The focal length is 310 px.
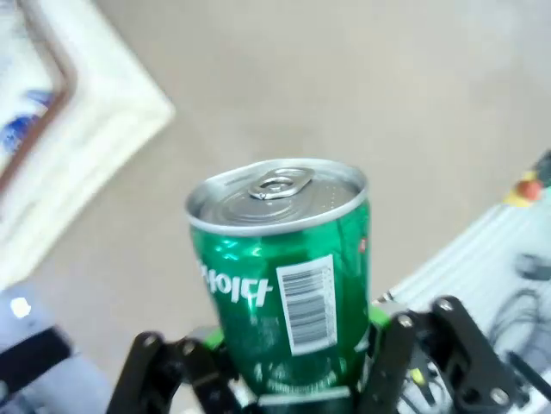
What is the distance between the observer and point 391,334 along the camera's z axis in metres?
0.096

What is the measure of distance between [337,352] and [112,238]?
370 mm

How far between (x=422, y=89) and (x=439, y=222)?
176 mm

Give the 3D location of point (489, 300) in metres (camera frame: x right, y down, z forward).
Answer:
(0.467, 0.194, 0.555)

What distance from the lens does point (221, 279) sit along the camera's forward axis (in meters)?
0.092

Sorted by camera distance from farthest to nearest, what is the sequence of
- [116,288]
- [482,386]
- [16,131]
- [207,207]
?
[116,288] > [16,131] > [207,207] > [482,386]

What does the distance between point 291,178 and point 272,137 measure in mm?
255

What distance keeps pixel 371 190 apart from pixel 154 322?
345 millimetres

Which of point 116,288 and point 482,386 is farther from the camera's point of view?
point 116,288

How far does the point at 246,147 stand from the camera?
356mm

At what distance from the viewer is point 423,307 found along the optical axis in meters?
0.551

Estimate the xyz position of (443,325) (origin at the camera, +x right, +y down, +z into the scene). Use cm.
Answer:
(6.0, 4.1, 9.7)

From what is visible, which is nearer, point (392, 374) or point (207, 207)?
point (392, 374)

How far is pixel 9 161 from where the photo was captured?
304mm

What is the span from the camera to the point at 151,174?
36.1 cm

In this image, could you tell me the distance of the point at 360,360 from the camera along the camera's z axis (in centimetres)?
10.6

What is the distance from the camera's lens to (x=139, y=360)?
0.095 metres
